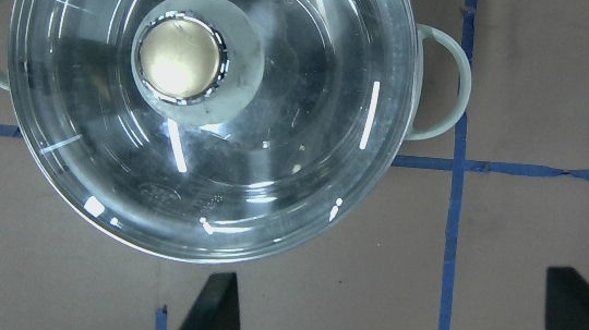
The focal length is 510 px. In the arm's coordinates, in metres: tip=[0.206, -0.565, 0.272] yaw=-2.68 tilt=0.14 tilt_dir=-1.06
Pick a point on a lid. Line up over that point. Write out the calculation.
Lid: pixel (214, 37)
Spot straight below the gripper: (369, 173)
Offset right in the image ≈ -0.074 m
Offset up in the image ≈ 0.091 m
Image right, in the arm's axes = (cos(yaw), sin(yaw)) = (cos(-2.68), sin(-2.68)) = (-0.895, -0.445)
Image up, in the arm's axes = (-sin(yaw), cos(yaw)) = (0.445, -0.895)
Move = offset right × image right + offset up × image up = -0.074 × (-0.895, -0.445) + 0.091 × (0.445, -0.895) = (0.107, -0.049) m
Target = tip + move = (0.206, -0.565) + (0.107, -0.049) = (0.313, -0.614) m
Distance to move = √(0.107² + (-0.049)²) = 0.118 m
Lined up before moving (within 0.02 m)? 0.118 ≥ 0.02, so no
